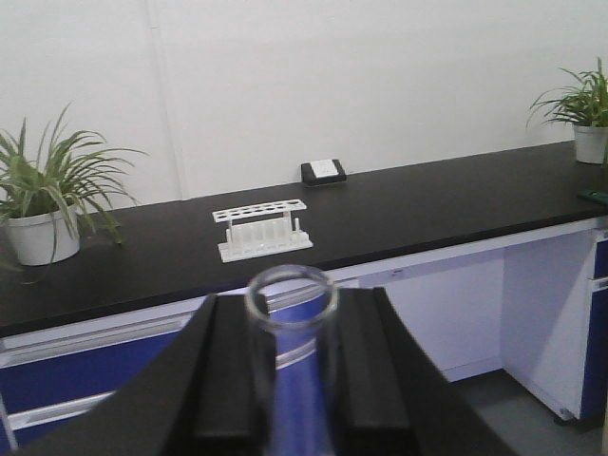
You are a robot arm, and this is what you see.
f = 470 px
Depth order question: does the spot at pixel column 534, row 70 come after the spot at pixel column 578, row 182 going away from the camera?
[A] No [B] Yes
B
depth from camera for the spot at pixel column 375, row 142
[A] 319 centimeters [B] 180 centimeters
B
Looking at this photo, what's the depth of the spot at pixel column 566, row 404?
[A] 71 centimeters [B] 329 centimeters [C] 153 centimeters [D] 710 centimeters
C
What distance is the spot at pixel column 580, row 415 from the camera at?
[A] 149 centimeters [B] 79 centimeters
A
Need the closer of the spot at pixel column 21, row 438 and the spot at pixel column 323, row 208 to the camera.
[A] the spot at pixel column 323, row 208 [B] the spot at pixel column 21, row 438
B
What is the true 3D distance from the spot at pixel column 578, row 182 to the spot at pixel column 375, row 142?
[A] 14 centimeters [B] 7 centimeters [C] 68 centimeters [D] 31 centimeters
C
